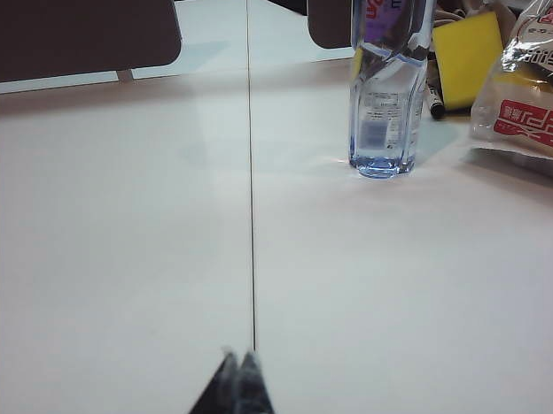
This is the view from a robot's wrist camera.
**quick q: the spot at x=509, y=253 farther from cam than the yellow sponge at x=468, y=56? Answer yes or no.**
no

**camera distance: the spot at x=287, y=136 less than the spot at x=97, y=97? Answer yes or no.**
yes

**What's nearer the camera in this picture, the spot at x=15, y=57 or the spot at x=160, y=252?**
the spot at x=160, y=252

